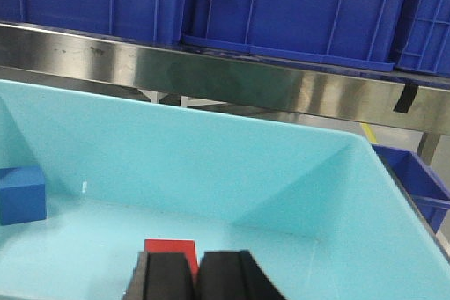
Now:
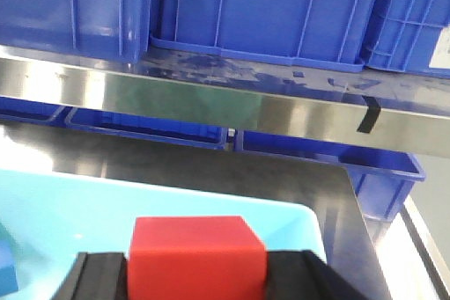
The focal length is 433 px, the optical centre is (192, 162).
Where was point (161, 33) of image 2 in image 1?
[193, 30]
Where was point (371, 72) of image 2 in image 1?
[401, 72]
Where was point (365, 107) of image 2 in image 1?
[402, 84]
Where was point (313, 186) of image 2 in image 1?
hidden
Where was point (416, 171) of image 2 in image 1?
[448, 198]
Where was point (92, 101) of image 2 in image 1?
[125, 78]
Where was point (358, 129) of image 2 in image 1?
[395, 109]
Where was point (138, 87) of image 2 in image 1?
[171, 63]
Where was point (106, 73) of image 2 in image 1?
[140, 48]
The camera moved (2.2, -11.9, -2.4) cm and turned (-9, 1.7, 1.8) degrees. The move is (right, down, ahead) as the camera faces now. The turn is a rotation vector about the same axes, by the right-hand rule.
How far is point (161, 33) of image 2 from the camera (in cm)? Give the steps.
Match in image 1: (193, 30)
Lens distortion: small
With the camera's turn undone = (193, 30) rotated by (9, -1.7, -1.8) degrees = (174, -49)
Parallax in y = -49 − 33 = -82 px
Pixels from centre = -49 − 162 = -211 px
Depth = (focal length × move down − pixels from centre × move ahead) ÷ parallax = (433 × (-11.9) − (-211) × (-2.4)) ÷ (-82) = (-5152.7 − 506.4) ÷ (-82) = -5659.1 ÷ (-82) = 69.0 cm
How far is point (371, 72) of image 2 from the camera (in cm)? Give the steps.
Match in image 1: (401, 72)
Lens distortion: small
With the camera's turn undone = (401, 72) rotated by (9, -1.7, -1.8) degrees = (391, -7)
Parallax in y = -7 − 72 = -79 px
Pixels from centre = -7 − 162 = -169 px
Depth = (focal length × move down − pixels from centre × move ahead) ÷ parallax = (433 × (-11.9) − (-169) × (-2.4)) ÷ (-79) = (-5152.7 − 405.6) ÷ (-79) = -5558.3 ÷ (-79) = 70.4 cm
